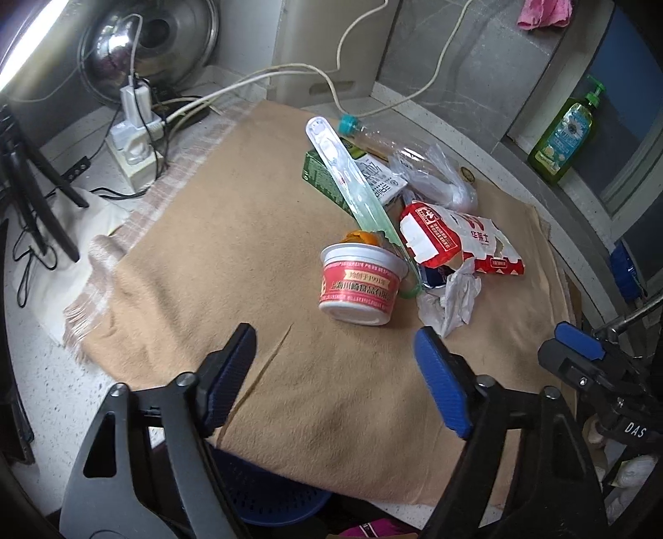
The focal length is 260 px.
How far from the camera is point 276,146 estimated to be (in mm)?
325

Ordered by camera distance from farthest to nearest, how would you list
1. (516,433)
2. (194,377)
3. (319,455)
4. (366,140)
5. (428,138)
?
(428,138)
(366,140)
(516,433)
(319,455)
(194,377)

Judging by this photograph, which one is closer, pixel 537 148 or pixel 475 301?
pixel 475 301

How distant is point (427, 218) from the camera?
0.805 ft

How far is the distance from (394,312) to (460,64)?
1.703ft

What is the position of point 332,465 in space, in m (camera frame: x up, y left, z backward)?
(-0.145, 0.000, -0.141)

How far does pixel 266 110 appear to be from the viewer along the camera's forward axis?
365 mm

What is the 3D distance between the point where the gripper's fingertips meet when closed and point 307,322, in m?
0.085

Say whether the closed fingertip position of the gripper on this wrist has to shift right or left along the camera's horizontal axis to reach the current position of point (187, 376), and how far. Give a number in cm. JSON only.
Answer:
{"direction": "left", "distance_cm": 4.8}

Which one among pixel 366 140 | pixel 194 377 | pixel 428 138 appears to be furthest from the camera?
pixel 428 138

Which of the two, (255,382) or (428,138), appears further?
(428,138)

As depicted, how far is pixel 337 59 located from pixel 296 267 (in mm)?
411

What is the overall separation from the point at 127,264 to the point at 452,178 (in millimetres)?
380

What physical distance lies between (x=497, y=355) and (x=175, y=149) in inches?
19.35

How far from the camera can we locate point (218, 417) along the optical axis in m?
0.063

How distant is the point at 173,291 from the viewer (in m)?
0.189

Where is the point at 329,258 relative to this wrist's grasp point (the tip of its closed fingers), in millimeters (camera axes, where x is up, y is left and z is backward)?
(38, 2, -68)

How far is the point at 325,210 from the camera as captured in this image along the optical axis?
11.14 inches

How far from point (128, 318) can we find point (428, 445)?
0.271 metres

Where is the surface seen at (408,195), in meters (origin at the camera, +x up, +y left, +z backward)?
(0.081, -0.091, -0.291)

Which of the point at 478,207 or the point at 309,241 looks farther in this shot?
the point at 478,207

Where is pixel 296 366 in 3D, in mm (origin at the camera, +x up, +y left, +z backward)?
(-81, 29, -188)

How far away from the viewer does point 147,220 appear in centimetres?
22.3

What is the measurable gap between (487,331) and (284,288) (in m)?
0.217

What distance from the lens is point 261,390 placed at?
16.7 centimetres

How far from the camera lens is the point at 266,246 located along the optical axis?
241 millimetres

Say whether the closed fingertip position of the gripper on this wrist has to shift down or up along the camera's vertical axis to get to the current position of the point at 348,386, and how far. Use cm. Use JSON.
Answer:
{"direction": "down", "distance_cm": 6.3}
